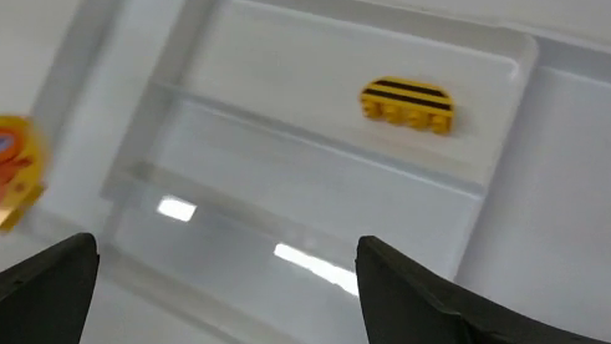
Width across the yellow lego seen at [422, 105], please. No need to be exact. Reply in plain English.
Around 31 millimetres, I'd say.
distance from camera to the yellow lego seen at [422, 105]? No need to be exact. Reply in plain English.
325 millimetres, roughly.
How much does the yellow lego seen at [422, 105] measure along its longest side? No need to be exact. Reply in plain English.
Around 61 millimetres long.
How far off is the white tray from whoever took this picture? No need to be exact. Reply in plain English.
I'd estimate 417 millimetres.
